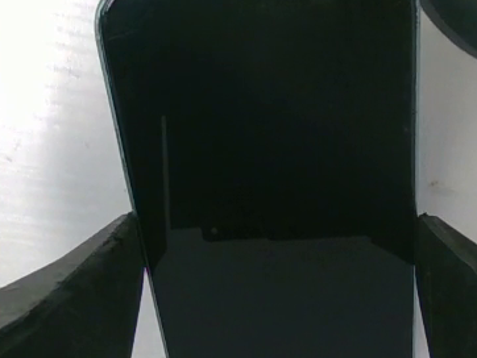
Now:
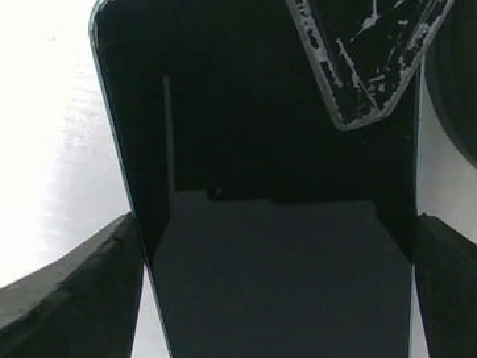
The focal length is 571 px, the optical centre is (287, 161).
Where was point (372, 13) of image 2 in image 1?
moved
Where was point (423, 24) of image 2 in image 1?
moved
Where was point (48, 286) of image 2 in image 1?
on the gripper
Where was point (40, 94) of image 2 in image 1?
out of view
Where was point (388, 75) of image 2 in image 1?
moved
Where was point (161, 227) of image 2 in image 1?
moved
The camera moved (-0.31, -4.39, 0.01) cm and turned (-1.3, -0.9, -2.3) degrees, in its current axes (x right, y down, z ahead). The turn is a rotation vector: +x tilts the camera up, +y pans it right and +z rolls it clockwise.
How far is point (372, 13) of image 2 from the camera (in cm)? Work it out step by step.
In image 1: it moved, so can't triangulate
Depth by eye ~ 10.9 cm
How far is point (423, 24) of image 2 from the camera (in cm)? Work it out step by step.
In image 1: it moved, so can't triangulate
Depth by eye ~ 11.2 cm
